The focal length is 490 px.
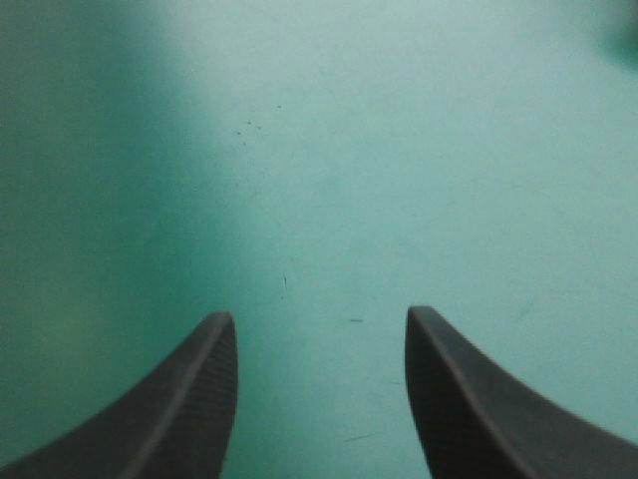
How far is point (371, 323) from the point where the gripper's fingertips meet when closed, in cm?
17.1

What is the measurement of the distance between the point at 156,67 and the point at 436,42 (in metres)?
0.245

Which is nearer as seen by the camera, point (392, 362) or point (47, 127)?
point (392, 362)

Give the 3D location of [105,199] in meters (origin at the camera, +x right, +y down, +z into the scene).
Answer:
(-0.147, -0.011, 0.348)

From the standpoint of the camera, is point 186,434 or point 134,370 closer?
point 186,434

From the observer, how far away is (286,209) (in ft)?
1.104

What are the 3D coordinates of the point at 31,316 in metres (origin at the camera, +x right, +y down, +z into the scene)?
(-0.169, 0.061, 0.298)

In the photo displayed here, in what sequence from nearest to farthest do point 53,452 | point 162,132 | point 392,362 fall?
point 53,452 → point 392,362 → point 162,132

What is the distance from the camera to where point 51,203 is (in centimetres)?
34.8

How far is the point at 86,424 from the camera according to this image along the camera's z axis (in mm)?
74

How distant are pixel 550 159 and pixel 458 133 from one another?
2.60 inches

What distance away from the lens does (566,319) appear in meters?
0.281

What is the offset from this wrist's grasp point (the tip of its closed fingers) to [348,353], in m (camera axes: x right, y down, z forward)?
(0.017, 0.046, 0.155)

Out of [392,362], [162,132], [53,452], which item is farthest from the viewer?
[162,132]

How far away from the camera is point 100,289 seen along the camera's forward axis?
1.005 feet

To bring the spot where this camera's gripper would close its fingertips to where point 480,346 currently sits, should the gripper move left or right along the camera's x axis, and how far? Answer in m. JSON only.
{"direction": "right", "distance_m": 0.090}

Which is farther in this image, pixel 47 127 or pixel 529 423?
pixel 47 127

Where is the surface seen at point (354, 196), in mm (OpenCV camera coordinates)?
(27, -13, 340)

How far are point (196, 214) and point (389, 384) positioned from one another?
0.168 m

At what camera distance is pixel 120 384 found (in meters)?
0.271

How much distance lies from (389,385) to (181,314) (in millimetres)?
126

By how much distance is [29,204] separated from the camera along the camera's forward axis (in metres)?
0.348

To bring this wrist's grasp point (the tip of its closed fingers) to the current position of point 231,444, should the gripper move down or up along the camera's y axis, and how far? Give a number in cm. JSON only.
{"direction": "down", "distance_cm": 8.4}

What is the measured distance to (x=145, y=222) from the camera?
1.099 feet

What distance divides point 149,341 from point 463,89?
298 millimetres

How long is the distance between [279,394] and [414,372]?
0.560 feet

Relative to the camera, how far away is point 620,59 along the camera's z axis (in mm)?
408
